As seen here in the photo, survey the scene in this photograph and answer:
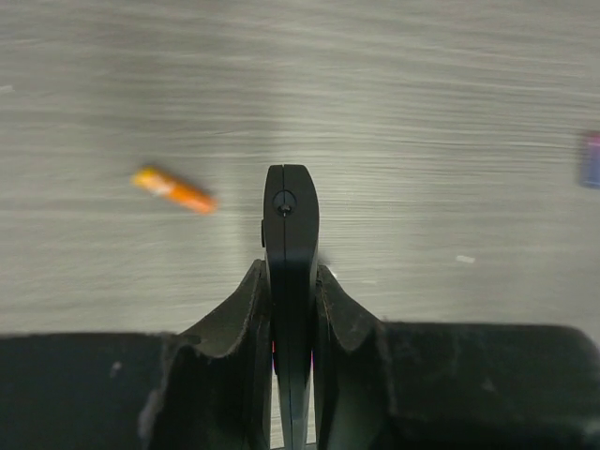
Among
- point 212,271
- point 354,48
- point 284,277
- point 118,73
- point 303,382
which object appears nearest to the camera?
point 284,277

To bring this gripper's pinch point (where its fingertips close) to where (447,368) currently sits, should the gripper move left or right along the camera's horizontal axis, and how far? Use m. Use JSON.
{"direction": "right", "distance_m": 0.016}

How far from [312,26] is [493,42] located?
0.374 feet

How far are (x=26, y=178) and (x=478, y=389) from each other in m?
0.229

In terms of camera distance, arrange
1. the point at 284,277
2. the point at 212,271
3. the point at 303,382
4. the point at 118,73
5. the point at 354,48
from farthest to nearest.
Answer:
1. the point at 212,271
2. the point at 354,48
3. the point at 118,73
4. the point at 303,382
5. the point at 284,277

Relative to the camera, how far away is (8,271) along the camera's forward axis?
0.208 m

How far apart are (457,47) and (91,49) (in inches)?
7.87

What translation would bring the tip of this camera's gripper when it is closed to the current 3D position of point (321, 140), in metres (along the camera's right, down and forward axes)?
(0.015, -0.070, 0.071)

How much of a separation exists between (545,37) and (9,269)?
1.148ft

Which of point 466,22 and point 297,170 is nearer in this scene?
point 297,170

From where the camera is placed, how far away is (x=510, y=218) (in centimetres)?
28.1

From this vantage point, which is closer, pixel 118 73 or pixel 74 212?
pixel 118 73

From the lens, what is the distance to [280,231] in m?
0.095

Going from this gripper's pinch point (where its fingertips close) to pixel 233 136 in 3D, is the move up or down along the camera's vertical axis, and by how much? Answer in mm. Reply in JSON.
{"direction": "up", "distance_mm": 69}

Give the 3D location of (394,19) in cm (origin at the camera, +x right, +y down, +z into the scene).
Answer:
(5.2, -11.5, 20.2)

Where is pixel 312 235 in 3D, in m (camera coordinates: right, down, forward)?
(0.003, 0.002, 0.094)

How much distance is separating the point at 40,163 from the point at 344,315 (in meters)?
0.186

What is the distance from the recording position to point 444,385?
1.23 inches

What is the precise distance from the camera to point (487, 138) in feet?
0.811

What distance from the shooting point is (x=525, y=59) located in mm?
230

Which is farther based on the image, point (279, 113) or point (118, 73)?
point (279, 113)

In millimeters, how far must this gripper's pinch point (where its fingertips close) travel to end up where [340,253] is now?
112

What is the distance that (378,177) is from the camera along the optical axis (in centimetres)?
24.0

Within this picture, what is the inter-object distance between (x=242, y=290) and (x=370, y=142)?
153 mm

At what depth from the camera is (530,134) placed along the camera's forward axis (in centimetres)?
25.4

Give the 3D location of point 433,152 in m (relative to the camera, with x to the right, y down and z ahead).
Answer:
(0.087, -0.049, 0.242)

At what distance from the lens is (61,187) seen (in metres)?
0.197
